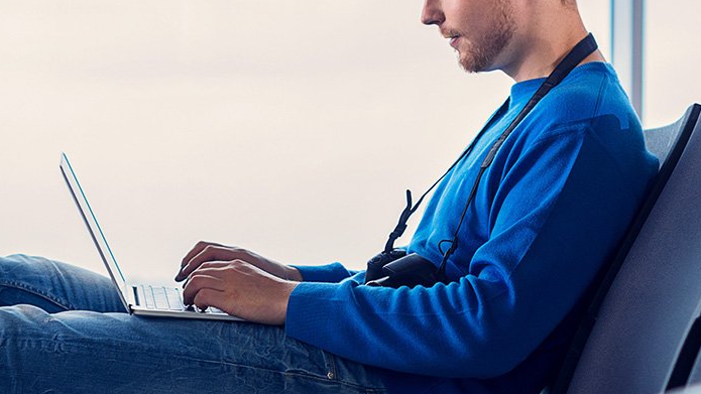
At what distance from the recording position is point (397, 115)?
11.0 ft

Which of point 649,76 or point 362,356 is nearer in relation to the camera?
point 362,356

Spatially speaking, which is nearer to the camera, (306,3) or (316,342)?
(316,342)

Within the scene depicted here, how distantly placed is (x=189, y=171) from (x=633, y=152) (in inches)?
65.9

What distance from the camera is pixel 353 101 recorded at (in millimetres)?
3310

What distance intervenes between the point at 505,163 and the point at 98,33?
170 centimetres

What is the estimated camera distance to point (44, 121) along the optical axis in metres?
3.16

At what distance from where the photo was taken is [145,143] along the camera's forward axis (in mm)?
3205

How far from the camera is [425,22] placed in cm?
199

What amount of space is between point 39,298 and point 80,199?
21 centimetres

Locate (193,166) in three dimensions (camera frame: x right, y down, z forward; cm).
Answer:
(-39, -8, 323)

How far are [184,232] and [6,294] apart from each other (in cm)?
142

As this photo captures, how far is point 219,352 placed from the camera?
5.31 ft

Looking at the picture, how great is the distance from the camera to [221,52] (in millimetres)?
3268

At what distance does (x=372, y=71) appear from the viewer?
3326mm

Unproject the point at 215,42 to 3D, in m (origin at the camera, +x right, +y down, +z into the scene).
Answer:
(-0.34, -0.39, 3.27)

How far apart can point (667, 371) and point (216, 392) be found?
20.8 inches

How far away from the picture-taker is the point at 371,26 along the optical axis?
131 inches

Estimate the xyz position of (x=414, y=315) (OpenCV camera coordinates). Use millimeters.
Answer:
(77, 147, 1624)

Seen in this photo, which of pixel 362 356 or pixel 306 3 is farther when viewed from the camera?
pixel 306 3

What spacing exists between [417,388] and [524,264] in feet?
0.73
